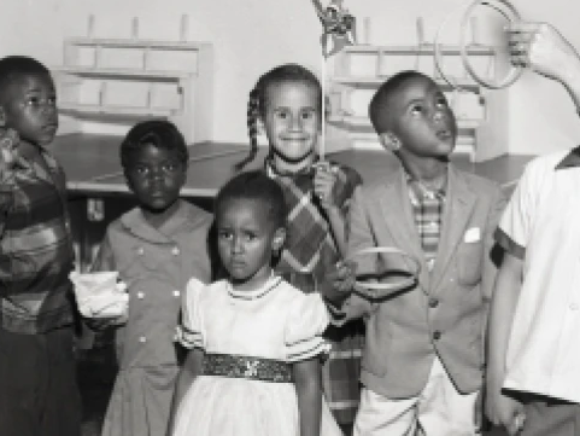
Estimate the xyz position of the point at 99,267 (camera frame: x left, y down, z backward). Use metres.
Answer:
(0.45, 0.12, -3.69)

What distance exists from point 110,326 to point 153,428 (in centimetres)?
26

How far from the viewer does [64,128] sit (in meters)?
6.80

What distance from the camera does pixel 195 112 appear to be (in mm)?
6450

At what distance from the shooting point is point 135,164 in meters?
3.67

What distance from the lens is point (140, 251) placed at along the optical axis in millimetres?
3687

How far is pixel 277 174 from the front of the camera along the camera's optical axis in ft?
11.7

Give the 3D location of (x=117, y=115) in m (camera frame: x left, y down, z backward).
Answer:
(0.73, -0.43, -6.62)

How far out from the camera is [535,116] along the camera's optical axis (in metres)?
5.98

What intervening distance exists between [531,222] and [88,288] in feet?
3.48

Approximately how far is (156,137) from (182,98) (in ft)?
9.24

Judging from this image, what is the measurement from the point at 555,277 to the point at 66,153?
346 centimetres

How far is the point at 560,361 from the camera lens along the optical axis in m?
3.05

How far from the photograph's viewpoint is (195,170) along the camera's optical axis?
5.64 meters

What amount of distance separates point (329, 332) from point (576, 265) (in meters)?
0.86

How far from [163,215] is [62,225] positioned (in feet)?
0.90

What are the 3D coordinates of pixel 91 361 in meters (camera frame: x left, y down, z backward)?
(0.78, 0.56, -6.15)

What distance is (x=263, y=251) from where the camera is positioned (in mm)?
3282
